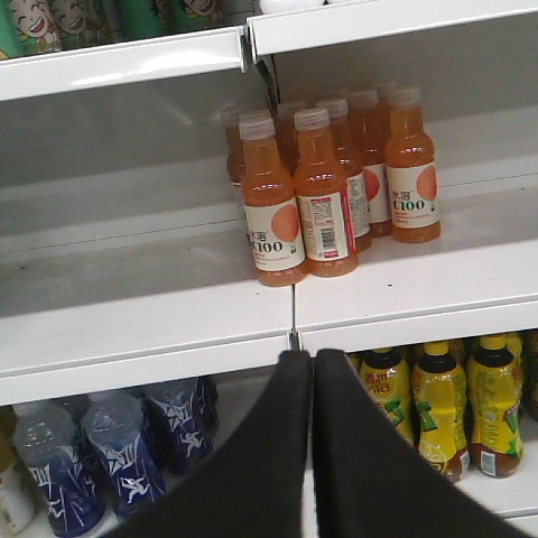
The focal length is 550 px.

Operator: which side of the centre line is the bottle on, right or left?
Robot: right
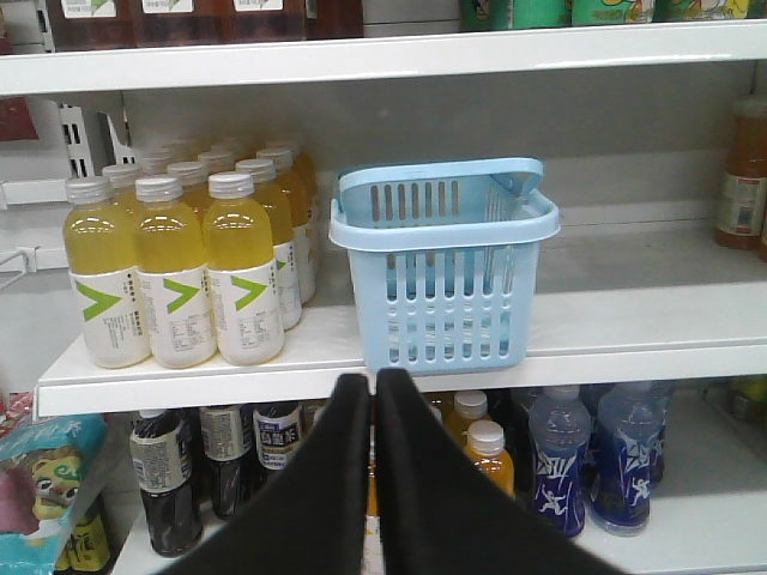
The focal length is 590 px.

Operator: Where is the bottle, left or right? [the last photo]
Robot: left
